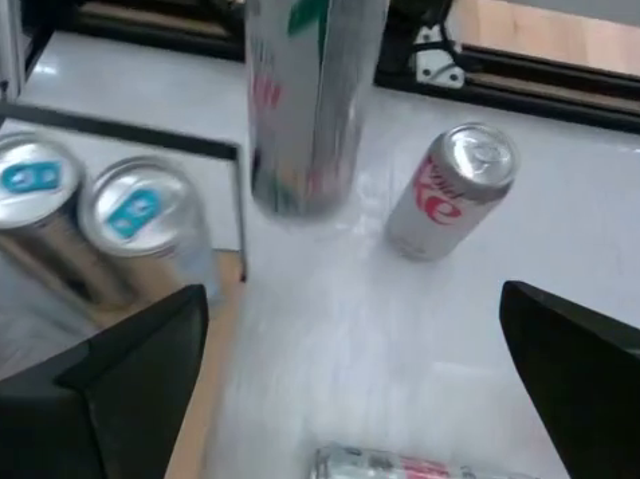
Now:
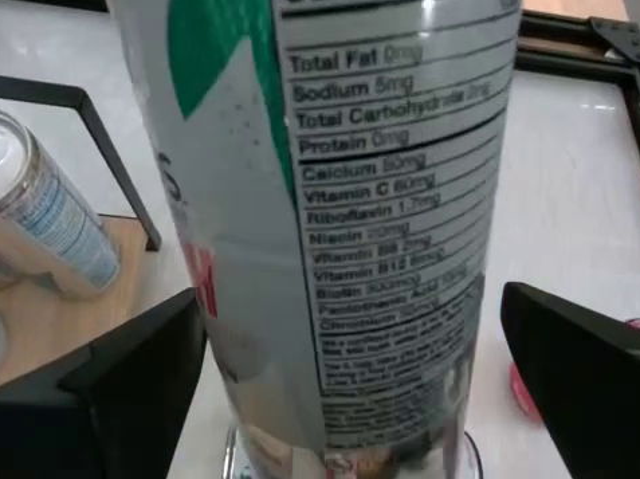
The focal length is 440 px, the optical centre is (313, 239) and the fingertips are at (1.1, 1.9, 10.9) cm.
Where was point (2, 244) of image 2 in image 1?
[149, 278]
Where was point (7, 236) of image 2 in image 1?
[163, 272]
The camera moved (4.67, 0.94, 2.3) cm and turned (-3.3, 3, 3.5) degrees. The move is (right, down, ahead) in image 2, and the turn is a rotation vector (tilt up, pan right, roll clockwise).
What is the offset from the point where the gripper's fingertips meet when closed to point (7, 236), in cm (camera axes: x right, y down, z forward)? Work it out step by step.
In image 1: (163, 272)
Lens distortion: small
Corrected for the turn = (163, 272) rotated by (3.3, -3, -3.5) degrees = (139, 257)
Disparity in x = 139 - 7 = 132 px
Pixels from centre = 139 - 313 = -174 px
Depth = (focal length × move right - pixels from centre × move ahead) / disparity = (440 × 4.67 - (-174) × 2.3) / 132 = (2054.8 - (-400.2)) / 132 = 2455 / 132 = 18.6 cm
Right of the camera ≈ -13.1 cm
Down from the camera ≈ -0.1 cm
From the fingertips = (right, down, depth) - fingertips = (-13.1, -0.1, 18.6) - (1.1, 1.9, 10.9) = (-14.2, -2.0, 7.7) cm
Would the fingertips close on that exact spot? no
